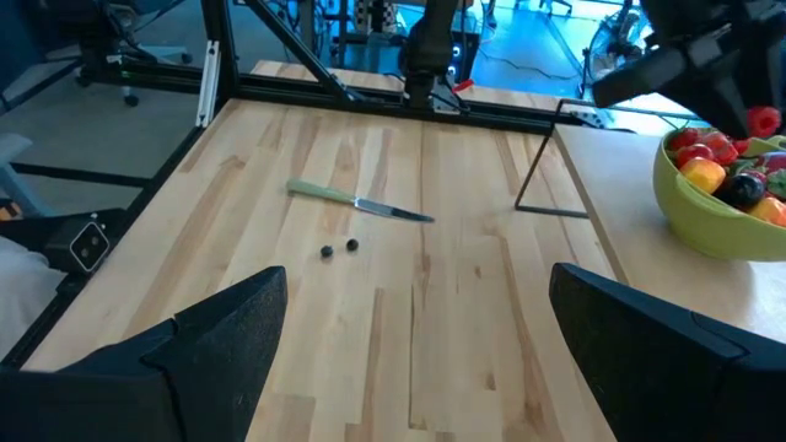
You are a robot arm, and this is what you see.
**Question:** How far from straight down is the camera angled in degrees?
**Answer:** approximately 46 deg

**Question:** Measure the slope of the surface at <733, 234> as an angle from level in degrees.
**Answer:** approximately 68 deg

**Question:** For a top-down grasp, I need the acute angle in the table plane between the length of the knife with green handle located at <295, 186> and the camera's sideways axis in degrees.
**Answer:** approximately 14 deg

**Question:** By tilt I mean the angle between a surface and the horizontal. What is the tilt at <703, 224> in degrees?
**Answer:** approximately 58 deg

